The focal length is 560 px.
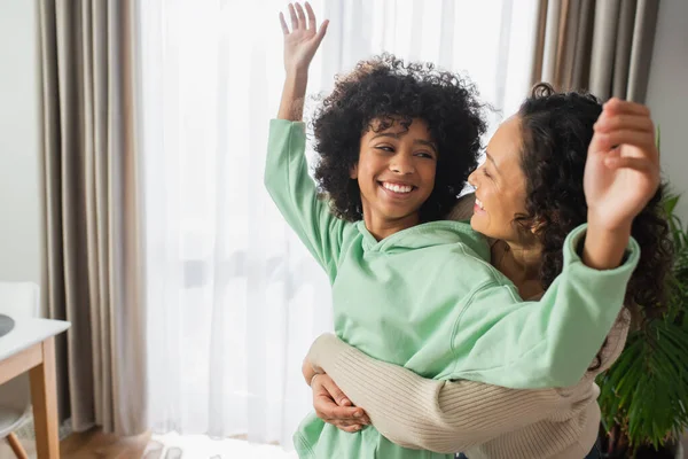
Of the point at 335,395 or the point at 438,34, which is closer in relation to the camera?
the point at 335,395

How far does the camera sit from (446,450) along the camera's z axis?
86cm

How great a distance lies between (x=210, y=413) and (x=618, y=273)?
2.32 metres

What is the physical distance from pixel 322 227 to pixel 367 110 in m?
0.27

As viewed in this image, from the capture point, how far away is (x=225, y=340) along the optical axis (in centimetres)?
251

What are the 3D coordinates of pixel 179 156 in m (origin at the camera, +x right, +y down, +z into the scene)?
(-0.71, -0.31, 2.40)

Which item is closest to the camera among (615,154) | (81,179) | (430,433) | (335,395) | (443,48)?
(615,154)

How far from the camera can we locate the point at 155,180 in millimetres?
2438

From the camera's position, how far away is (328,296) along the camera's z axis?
92.7 inches

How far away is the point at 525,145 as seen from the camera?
2.75 ft

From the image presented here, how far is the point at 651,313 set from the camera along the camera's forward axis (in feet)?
2.74

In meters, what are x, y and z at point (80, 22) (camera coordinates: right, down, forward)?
(-1.08, -0.85, 2.28)

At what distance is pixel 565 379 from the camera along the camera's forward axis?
616mm

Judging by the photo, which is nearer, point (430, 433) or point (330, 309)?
point (430, 433)

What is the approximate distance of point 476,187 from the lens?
0.90 meters

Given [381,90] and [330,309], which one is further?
[330,309]

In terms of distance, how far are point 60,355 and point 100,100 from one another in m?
1.19

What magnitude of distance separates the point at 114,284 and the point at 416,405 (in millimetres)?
1939

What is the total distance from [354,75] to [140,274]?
64.8 inches

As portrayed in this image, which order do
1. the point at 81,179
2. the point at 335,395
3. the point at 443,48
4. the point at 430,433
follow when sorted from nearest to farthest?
the point at 430,433, the point at 335,395, the point at 443,48, the point at 81,179

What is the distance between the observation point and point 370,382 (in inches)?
35.4

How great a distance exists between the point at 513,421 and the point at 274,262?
167 centimetres

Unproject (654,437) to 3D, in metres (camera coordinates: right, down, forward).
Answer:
(0.91, 0.61, 1.63)
